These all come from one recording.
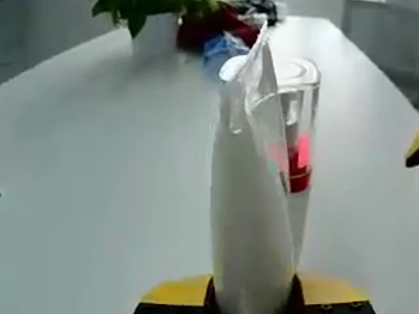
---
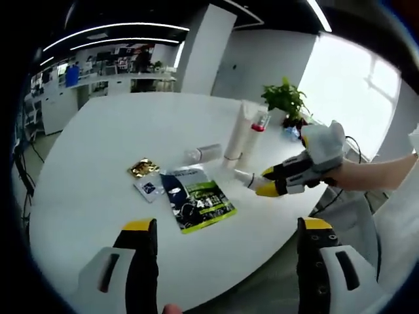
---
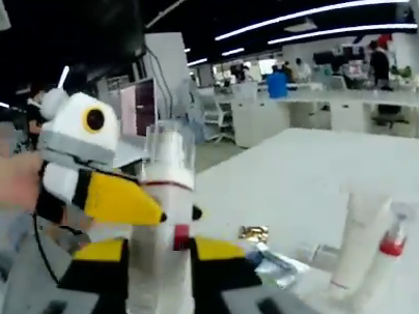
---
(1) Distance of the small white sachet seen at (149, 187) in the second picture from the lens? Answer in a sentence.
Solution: The camera sees the small white sachet seen at (149, 187) in the second picture at a depth of 25.4 cm.
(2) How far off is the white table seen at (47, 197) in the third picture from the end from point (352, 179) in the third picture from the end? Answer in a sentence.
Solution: Point (352, 179) in the third picture from the end and the white table seen at (47, 197) in the third picture from the end are 35.8 cm apart.
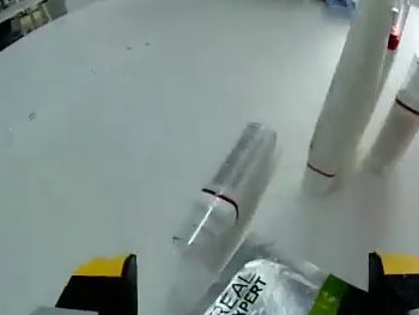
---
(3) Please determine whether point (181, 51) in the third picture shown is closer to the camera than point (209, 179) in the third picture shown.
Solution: no
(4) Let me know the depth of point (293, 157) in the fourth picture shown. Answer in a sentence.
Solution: The depth of point (293, 157) in the fourth picture shown is 22.5 cm.
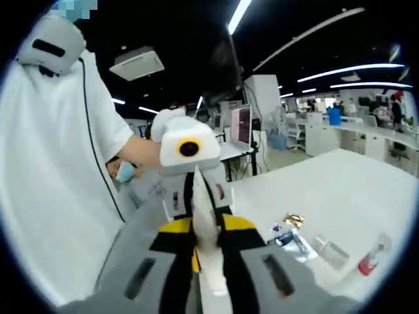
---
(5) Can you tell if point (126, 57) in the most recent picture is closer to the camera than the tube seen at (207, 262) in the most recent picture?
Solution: no
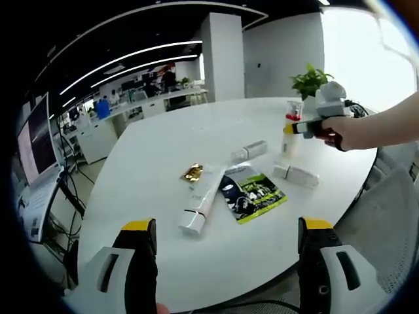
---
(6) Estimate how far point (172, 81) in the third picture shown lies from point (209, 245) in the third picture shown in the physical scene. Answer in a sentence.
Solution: Point (209, 245) in the third picture shown and point (172, 81) in the third picture shown sit about 501.9 cm from each other.
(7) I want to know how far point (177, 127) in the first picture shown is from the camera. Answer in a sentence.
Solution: The estimated depth of point (177, 127) in the first picture shown from the camera is 43.9 cm.
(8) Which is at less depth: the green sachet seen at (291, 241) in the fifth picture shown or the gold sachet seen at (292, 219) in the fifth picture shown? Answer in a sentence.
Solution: Of the two, the green sachet seen at (291, 241) in the fifth picture shown and the gold sachet seen at (292, 219) in the fifth picture shown, the one nearest the camera is the green sachet.
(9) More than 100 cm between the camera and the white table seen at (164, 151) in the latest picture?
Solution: no
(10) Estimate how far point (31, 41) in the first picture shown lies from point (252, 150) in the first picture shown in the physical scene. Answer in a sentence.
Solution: Measured point to point, point (252, 150) in the first picture shown and point (31, 41) in the first picture shown are 300.4 cm apart.
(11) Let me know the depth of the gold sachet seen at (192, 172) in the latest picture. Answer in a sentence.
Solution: The distance between the camera and the gold sachet seen at (192, 172) in the latest picture comes out to 36.3 cm.
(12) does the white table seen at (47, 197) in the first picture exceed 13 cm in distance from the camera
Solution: yes
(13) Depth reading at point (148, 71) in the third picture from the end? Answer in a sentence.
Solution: From where the picture was taken, point (148, 71) in the third picture from the end is about 34.3 cm away.
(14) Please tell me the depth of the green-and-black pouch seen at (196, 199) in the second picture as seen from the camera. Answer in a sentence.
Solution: The green-and-black pouch seen at (196, 199) in the second picture appears at a camera distance of 26.8 cm.
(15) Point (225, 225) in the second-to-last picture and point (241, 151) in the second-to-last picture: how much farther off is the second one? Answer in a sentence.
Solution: Compared with point (225, 225) in the second-to-last picture, point (241, 151) in the second-to-last picture is farther from the lens by 63.6 cm.
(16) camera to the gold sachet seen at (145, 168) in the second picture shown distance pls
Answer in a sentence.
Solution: In camera coordinates, the gold sachet seen at (145, 168) in the second picture shown has a depth of 29.0 cm.
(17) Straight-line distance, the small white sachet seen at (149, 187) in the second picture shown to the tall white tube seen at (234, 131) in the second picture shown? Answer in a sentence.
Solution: The actual distance between the small white sachet seen at (149, 187) in the second picture shown and the tall white tube seen at (234, 131) in the second picture shown is close to 23.1 cm.
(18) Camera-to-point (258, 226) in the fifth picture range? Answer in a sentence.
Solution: Point (258, 226) in the fifth picture lies at roughly 35.8 cm from the camera.
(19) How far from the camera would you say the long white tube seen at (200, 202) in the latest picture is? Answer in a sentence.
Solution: The range from the camera to the long white tube seen at (200, 202) in the latest picture is 24.7 cm.
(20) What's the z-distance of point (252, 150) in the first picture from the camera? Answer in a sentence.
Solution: The range from the camera to point (252, 150) in the first picture is 7.3 cm.
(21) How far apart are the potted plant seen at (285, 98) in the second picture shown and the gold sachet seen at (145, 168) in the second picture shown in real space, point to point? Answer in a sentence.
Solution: The potted plant seen at (285, 98) in the second picture shown and the gold sachet seen at (145, 168) in the second picture shown are 97.9 cm apart.
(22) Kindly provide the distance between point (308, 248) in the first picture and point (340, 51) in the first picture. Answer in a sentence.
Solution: Measured in 3D, the distance from point (308, 248) in the first picture to point (340, 51) in the first picture is 76.6 cm.
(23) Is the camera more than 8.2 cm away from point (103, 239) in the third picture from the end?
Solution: yes
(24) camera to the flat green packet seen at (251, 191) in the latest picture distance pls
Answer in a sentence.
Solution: Looking through the camera, the flat green packet seen at (251, 191) in the latest picture is about 29.4 cm away.
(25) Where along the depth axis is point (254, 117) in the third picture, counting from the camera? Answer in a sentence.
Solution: The depth at point (254, 117) in the third picture is 302.5 cm.
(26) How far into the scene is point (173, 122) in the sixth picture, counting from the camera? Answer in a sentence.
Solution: Point (173, 122) in the sixth picture has a depth from the camera of 77.0 cm.
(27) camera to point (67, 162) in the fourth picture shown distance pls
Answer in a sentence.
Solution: The camera sees point (67, 162) in the fourth picture shown at a depth of 23.4 cm.
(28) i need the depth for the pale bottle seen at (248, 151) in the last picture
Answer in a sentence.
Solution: As far as I can tell, the pale bottle seen at (248, 151) in the last picture is 39.2 cm from the camera.
